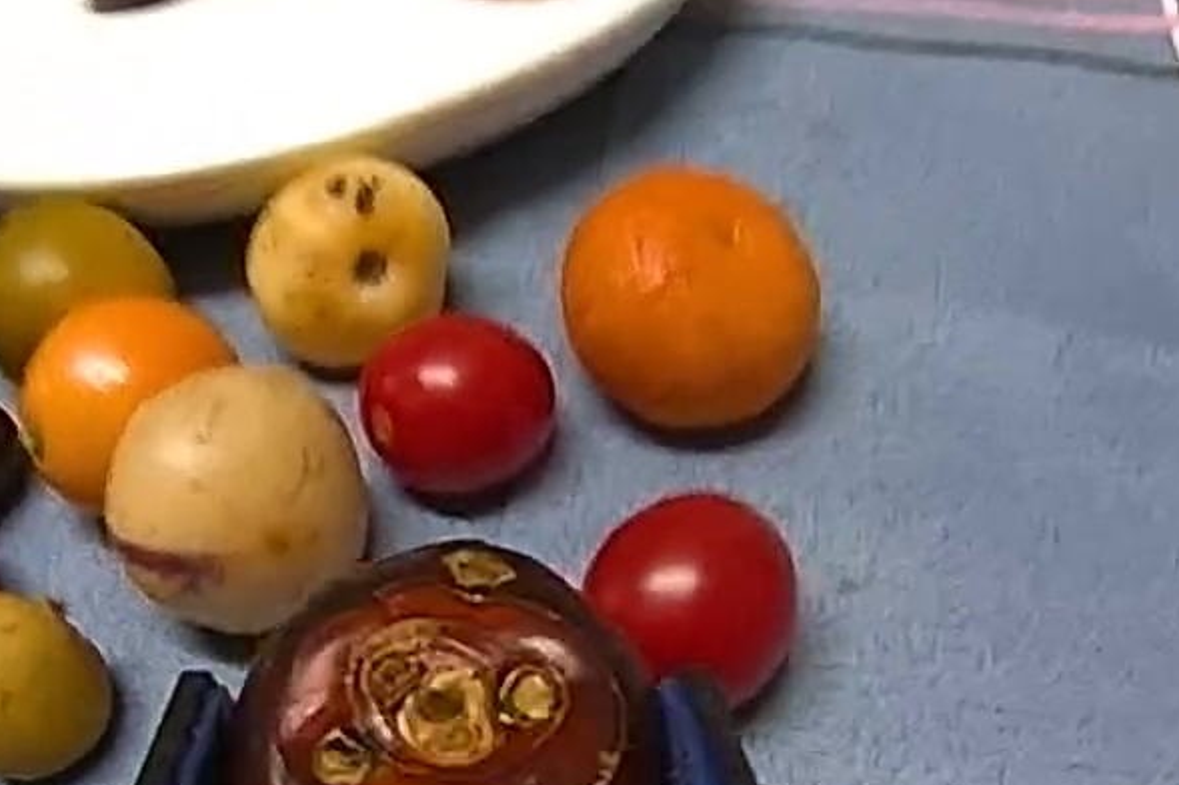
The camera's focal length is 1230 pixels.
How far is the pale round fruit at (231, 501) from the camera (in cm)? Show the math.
Actual span ≈ 3.8 cm
Edge pixels: (122, 566), (348, 434)
Span in the image = √((348 − 122)² + (566 − 434)²) = 262 px
Depth = focal length × actual span / span in the image = 1230 × 3.8 / 262 = 17.8 cm
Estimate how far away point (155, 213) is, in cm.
23.7
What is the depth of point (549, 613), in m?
0.113
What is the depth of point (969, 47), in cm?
27.2
